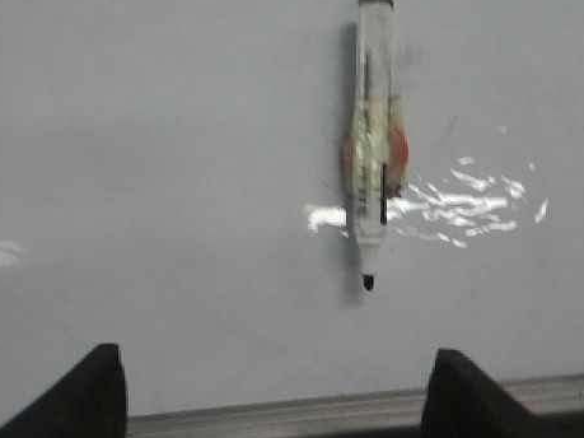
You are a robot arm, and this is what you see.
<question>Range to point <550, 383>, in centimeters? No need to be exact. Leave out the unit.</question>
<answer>31</answer>
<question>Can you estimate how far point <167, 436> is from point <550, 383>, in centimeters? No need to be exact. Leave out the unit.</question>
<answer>19</answer>
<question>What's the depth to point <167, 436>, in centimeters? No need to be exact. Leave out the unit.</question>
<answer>30</answer>
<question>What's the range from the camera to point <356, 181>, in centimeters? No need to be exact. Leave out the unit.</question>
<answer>28</answer>
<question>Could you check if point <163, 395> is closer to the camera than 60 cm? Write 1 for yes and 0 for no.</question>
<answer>1</answer>
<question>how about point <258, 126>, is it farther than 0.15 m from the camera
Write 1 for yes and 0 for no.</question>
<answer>1</answer>
